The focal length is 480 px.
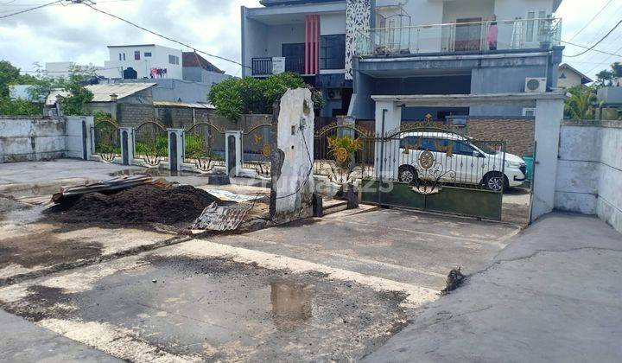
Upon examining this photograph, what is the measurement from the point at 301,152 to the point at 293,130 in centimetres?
58

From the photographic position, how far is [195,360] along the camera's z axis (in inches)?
154

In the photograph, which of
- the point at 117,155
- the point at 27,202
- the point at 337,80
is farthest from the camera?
the point at 337,80

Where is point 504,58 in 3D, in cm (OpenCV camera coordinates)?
(747, -476, 1841)

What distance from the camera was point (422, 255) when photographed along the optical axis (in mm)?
7332

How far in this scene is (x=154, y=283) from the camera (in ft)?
19.0

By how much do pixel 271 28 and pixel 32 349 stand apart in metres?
25.7

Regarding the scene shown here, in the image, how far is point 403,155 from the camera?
12.8 metres

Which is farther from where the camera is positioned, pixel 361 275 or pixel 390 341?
pixel 361 275

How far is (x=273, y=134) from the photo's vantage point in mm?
9008

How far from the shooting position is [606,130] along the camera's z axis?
28.2 ft

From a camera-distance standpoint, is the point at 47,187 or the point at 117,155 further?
the point at 117,155

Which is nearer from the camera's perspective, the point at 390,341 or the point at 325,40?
the point at 390,341

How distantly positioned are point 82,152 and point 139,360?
18850 millimetres

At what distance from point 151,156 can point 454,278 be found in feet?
52.0

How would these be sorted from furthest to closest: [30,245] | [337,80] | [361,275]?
[337,80], [30,245], [361,275]

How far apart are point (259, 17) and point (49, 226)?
19.7m

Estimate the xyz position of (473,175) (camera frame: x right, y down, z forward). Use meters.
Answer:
(4.51, -0.18, 13.19)

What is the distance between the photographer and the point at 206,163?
1748cm

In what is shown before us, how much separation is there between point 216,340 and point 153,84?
93.8ft

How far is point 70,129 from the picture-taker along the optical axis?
20.8m

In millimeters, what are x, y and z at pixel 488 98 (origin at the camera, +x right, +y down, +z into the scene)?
(3916, -1839, 10500)

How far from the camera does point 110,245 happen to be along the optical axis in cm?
737
